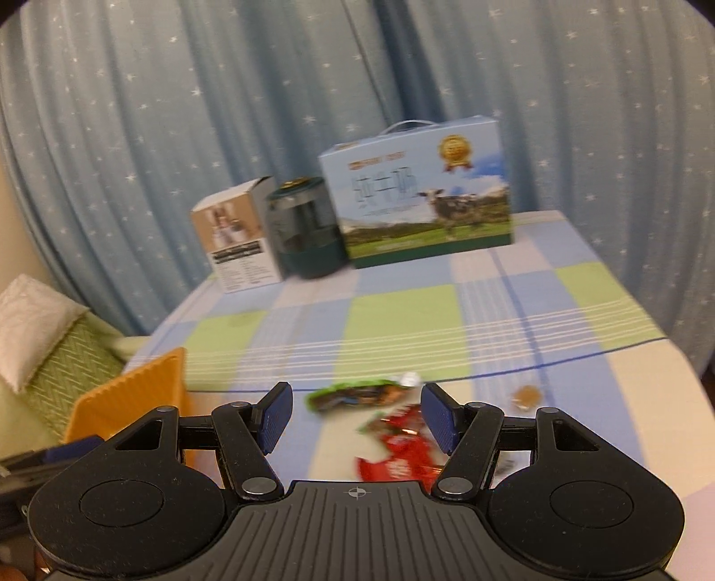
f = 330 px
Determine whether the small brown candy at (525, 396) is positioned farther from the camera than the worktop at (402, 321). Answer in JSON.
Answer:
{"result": false}
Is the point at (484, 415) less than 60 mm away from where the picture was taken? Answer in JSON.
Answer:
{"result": false}
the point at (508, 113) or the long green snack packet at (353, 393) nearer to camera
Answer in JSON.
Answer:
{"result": "long green snack packet at (353, 393)"}
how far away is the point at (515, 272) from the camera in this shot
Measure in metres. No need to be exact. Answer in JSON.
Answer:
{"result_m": 0.44}
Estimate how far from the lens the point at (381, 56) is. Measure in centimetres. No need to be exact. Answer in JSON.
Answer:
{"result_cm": 49}
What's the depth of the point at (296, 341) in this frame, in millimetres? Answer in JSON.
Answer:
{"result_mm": 451}
